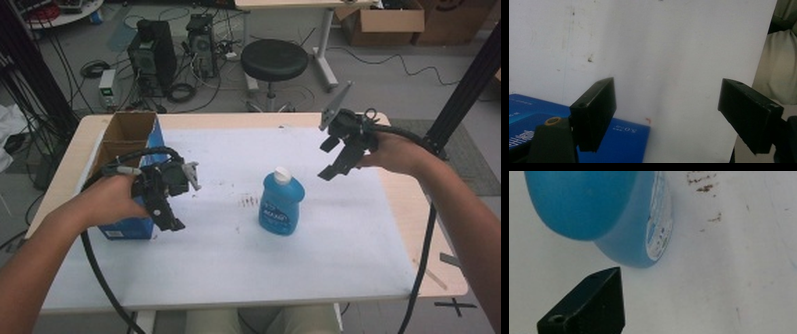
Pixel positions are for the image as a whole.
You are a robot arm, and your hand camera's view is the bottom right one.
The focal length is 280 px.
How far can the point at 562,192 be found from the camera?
0.120 m

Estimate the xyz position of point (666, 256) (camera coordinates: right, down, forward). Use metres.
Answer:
(0.014, 0.004, 0.271)

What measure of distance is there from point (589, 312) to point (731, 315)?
0.663 feet

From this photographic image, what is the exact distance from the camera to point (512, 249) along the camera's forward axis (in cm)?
29.8

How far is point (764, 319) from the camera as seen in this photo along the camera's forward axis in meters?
0.246

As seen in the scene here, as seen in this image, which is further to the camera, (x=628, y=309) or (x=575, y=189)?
(x=628, y=309)

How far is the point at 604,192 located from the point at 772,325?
0.205 meters

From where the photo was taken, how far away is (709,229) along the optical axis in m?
0.269

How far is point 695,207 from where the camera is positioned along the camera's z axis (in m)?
0.275

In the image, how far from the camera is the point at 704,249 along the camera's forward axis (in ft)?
0.874

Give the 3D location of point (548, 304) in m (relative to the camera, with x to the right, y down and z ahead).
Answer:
(-0.100, 0.051, 0.283)

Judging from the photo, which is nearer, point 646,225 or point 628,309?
point 646,225

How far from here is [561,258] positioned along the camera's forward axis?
288 millimetres

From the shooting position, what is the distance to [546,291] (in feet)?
0.935

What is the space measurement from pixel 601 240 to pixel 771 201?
7.19 inches

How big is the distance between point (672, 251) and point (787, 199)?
127 millimetres
